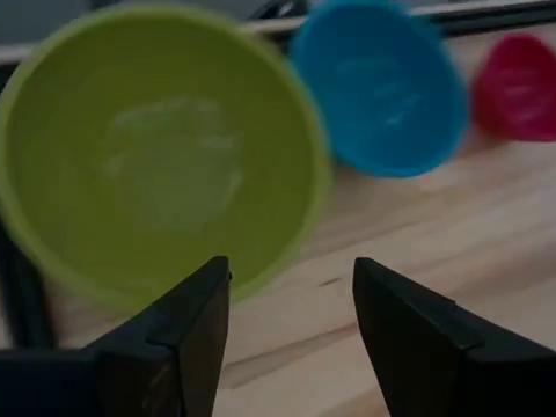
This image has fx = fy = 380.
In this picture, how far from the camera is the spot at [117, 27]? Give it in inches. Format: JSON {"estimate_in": 9.1}
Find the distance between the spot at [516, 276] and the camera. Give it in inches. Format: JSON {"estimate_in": 14.8}
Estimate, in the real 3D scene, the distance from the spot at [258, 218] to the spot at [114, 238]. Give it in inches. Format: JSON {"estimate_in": 4.0}
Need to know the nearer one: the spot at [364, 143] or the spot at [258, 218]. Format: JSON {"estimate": "spot at [258, 218]"}
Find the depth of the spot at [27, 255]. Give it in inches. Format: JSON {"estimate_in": 9.9}
